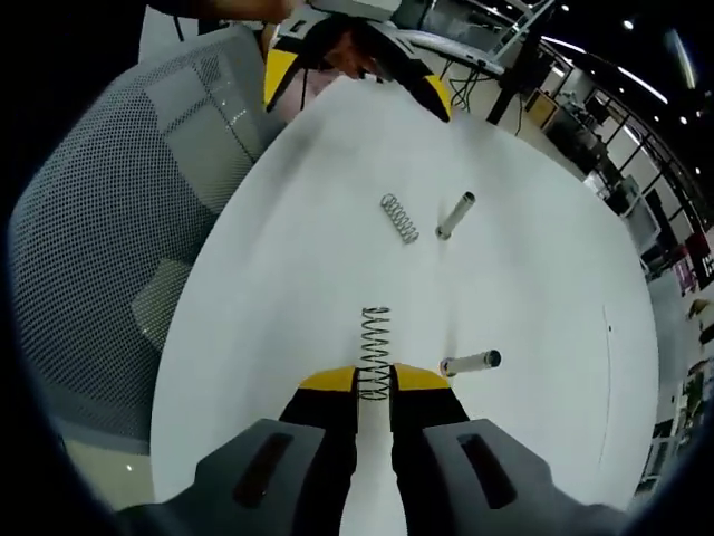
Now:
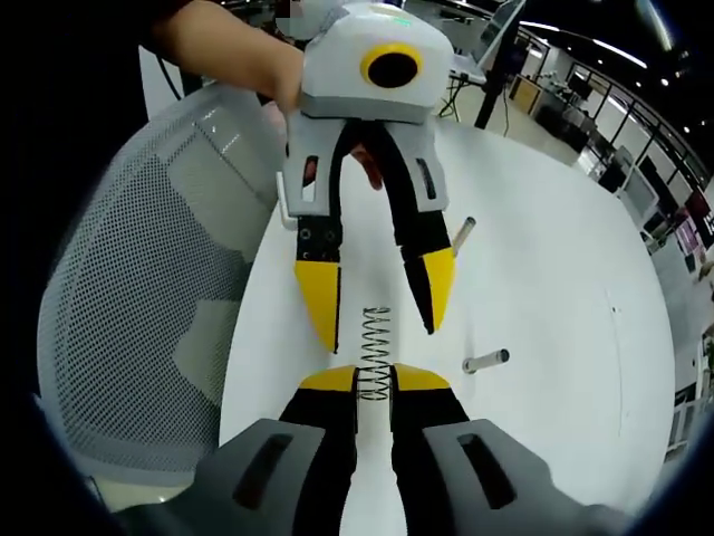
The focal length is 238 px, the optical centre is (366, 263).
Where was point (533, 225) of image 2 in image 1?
[536, 225]
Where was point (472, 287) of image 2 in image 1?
[463, 276]
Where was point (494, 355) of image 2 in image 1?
[482, 357]
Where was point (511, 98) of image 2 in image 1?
[526, 110]
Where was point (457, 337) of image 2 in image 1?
[439, 332]
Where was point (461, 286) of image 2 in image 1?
[451, 273]
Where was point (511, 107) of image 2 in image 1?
[525, 117]
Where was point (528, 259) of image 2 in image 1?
[526, 258]
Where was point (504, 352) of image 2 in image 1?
[495, 354]
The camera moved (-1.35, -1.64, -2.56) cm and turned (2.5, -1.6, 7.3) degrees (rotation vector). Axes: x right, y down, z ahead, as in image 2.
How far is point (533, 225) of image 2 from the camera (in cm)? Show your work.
Match in image 1: (536, 225)
Lens distortion: too large to triangulate
Depth by eye ≈ 31.8 cm
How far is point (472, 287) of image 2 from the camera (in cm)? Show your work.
Match in image 1: (463, 276)
Lens distortion: too large to triangulate
Depth by eye ≈ 24.5 cm
